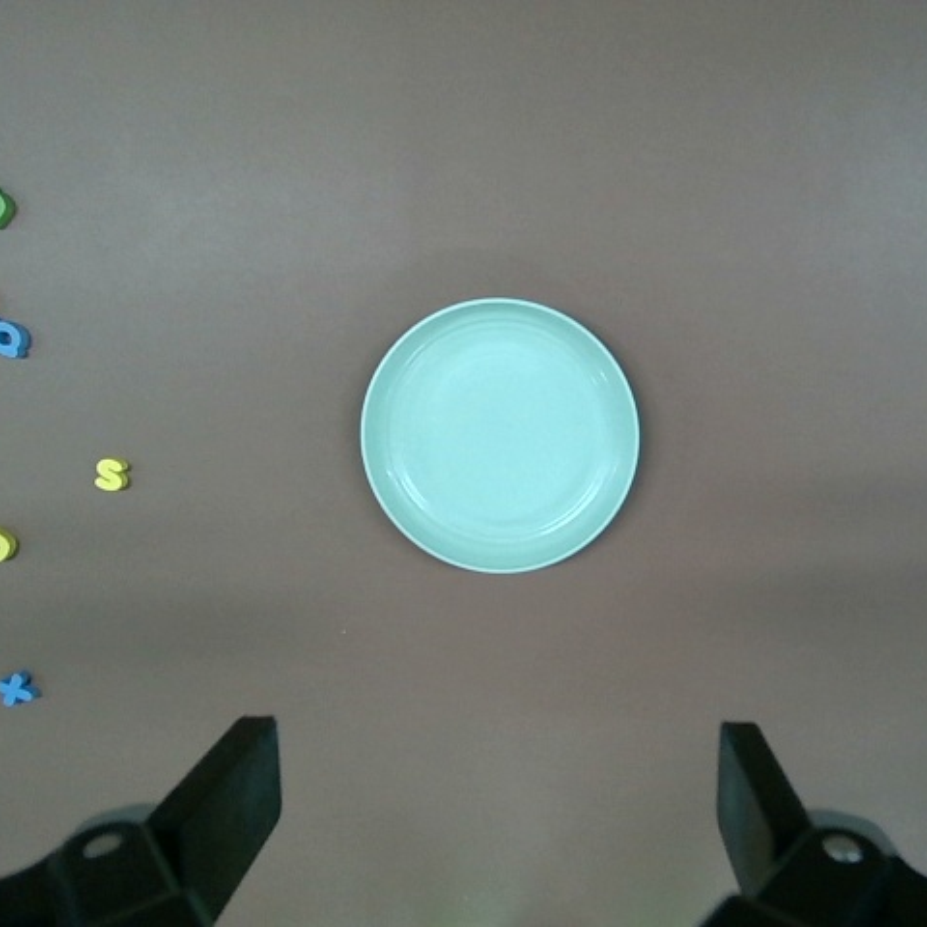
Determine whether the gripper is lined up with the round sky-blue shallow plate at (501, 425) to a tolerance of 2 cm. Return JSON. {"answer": false}
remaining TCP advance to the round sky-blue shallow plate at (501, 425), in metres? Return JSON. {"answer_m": 0.394}
